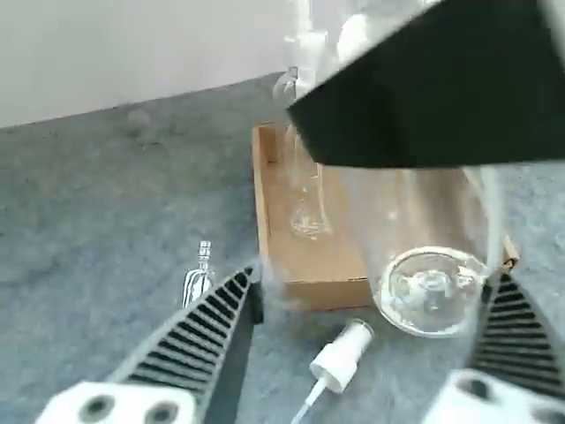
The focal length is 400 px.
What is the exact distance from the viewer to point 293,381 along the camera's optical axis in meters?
0.237

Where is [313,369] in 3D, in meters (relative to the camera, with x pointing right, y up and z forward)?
(0.019, -0.094, 0.236)

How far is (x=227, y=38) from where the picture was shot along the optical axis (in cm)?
41.5

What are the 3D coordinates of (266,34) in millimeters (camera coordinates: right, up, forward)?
(-16, 185, 421)

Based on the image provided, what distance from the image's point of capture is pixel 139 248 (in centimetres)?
30.5

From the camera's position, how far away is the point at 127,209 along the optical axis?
0.331 meters

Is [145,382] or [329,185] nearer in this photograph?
[145,382]

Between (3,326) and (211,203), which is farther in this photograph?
(211,203)

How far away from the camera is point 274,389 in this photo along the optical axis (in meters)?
0.235

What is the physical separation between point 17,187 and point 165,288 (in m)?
0.185

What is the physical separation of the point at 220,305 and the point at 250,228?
205 millimetres

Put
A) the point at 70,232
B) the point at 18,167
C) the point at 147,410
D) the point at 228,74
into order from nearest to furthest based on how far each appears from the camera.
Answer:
the point at 147,410 < the point at 70,232 < the point at 18,167 < the point at 228,74

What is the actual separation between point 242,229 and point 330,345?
0.117 meters

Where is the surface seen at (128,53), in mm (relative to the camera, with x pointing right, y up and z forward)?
(-154, 158, 402)

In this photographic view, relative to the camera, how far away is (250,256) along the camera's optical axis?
11.63 inches

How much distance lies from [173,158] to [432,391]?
0.279 meters

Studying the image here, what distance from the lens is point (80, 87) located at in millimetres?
414

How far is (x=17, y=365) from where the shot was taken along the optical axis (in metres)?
0.250

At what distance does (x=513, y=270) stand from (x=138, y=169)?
1.031 ft

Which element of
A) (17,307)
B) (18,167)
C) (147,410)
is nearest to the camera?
(147,410)

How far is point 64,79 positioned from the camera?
406 mm

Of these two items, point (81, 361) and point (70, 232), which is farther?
point (70, 232)

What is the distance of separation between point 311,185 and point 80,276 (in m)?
0.189
